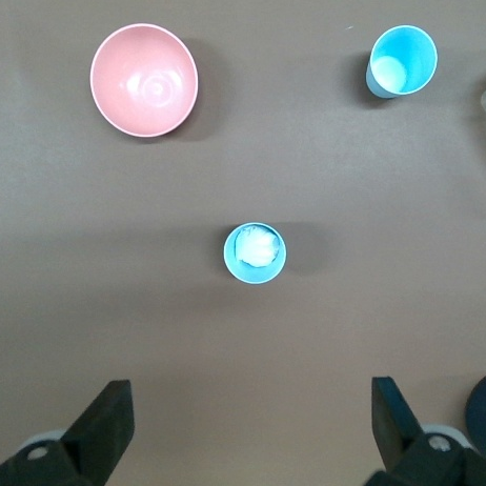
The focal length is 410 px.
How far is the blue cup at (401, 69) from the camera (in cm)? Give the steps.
True span ≈ 8.9 cm
Opposite edges: (401, 25), (401, 95)
Apparent span = 95 − 25 = 70 px
Distance from the camera = focal length × true span ÷ apparent span = 410 × 8.9 ÷ 70 = 52.1 cm
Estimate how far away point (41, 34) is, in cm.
54.8
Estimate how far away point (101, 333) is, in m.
0.61
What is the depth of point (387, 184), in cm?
56.9
